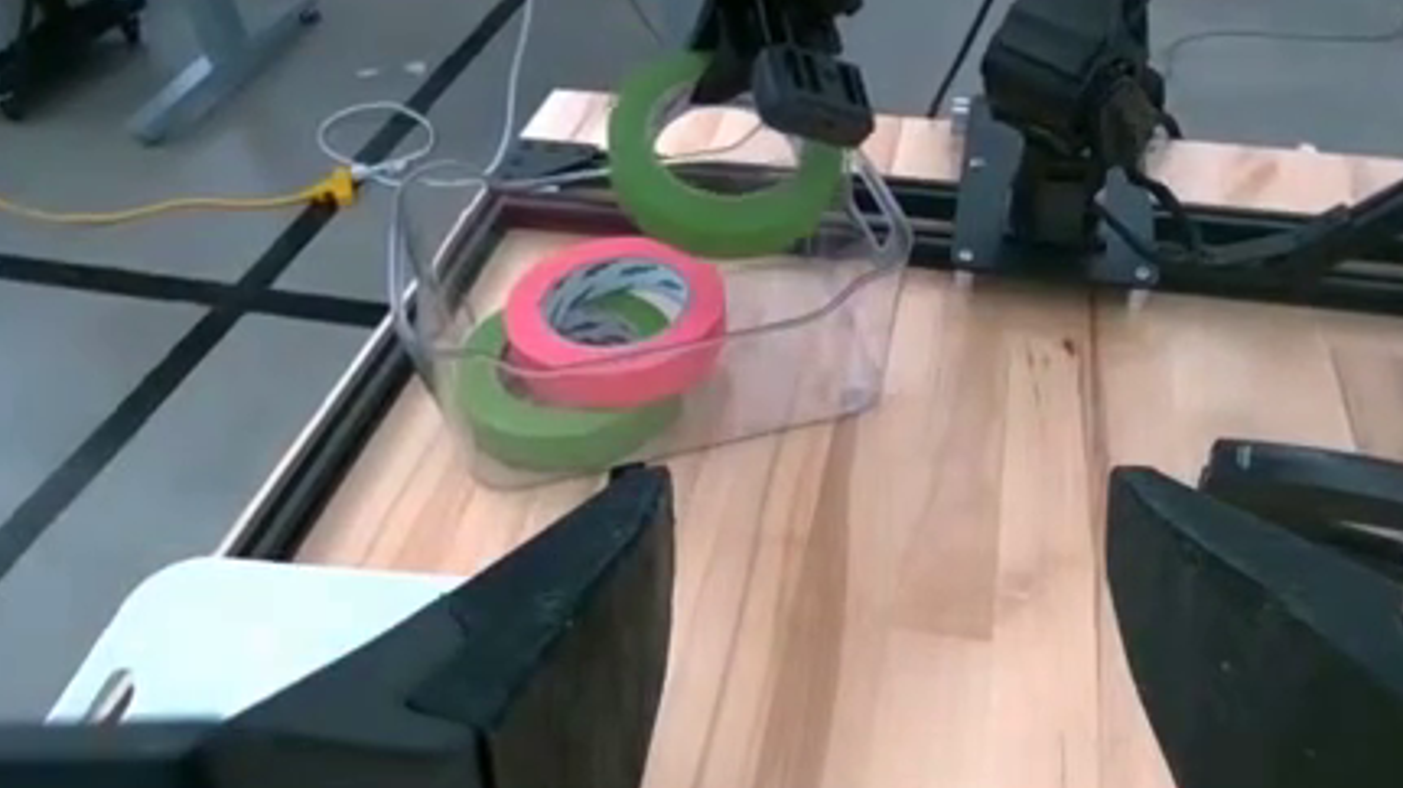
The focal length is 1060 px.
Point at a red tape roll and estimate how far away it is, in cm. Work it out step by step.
Pixel: (587, 372)
Endpoints: (506, 323), (724, 323)
Size in pixels = 724 - 506 = 218 px
Real size ≈ 11.7 cm
Depth = focal length * real size / size in pixels = 1060 * 11.7 / 218 = 56.9 cm
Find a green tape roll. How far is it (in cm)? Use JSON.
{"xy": [538, 437], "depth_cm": 54.1}
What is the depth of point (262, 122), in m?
2.50
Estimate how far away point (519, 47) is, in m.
2.73
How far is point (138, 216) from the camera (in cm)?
221.1
